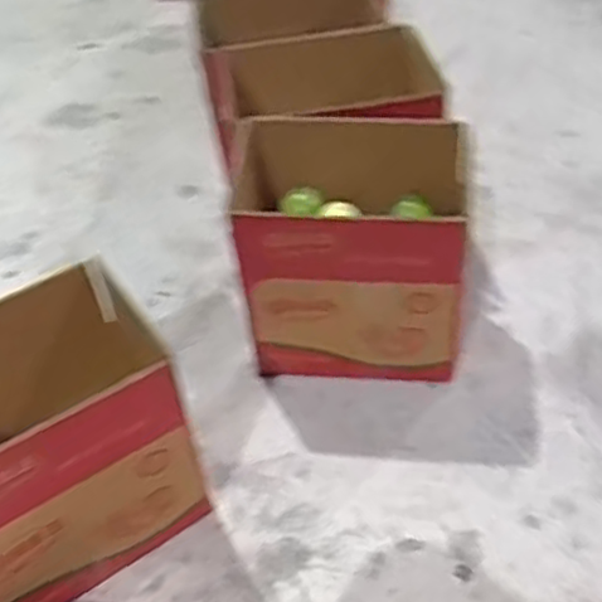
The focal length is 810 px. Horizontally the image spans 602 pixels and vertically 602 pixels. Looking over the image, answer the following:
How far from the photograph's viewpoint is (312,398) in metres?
1.047

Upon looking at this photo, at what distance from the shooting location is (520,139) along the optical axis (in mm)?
1397

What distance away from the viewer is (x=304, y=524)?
3.024 feet

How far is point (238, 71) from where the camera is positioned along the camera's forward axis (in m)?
1.143

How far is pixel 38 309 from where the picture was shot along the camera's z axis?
86.1 cm

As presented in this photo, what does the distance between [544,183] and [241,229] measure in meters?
0.664

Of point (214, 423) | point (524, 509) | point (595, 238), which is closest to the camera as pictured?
point (524, 509)

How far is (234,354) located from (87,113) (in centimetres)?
70.1

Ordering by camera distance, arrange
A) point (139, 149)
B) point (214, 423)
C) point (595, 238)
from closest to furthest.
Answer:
point (214, 423)
point (595, 238)
point (139, 149)

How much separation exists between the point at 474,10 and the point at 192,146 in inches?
27.77

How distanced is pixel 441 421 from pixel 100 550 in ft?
1.399

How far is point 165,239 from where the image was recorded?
131.9cm

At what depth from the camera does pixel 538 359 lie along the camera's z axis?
3.520 feet

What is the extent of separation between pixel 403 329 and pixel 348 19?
55.3cm

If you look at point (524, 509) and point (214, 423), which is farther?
point (214, 423)

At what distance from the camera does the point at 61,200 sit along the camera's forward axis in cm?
141.1

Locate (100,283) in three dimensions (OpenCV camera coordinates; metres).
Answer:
(-0.214, -0.018, 0.871)

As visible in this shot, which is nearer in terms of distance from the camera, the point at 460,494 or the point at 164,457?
the point at 164,457

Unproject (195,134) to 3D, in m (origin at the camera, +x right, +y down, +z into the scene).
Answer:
(-0.195, -0.310, 1.520)

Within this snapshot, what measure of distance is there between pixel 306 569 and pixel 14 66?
4.239 ft

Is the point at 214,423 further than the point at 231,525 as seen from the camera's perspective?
Yes

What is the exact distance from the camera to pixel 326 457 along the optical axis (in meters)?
0.978

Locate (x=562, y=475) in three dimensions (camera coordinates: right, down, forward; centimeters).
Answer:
(30.6, 20.4, 93.6)
